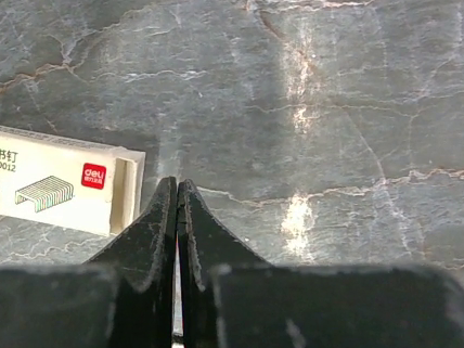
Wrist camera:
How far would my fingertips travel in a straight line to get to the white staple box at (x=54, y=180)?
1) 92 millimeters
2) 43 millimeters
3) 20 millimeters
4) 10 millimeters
2)
